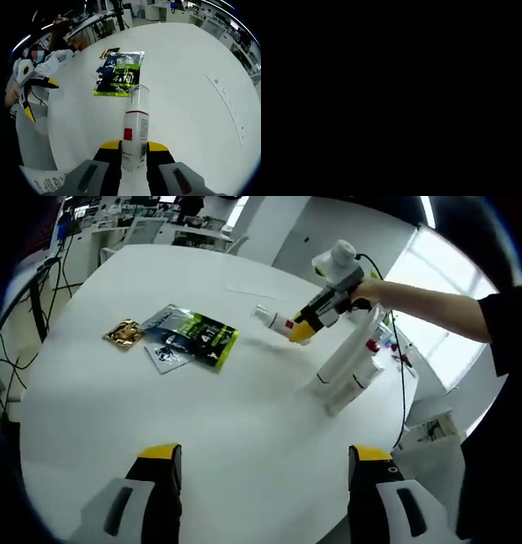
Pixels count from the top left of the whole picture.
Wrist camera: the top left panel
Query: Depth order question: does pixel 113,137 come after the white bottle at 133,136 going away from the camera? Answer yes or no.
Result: Yes.
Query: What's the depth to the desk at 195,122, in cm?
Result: 14.8 centimetres.
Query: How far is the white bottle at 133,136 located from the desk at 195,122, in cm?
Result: 14.2 centimetres.
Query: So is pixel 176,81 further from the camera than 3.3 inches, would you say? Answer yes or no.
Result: Yes.
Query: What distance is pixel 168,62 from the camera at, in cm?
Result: 21.6 centimetres.
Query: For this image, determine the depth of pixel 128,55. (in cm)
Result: 24.1 centimetres.
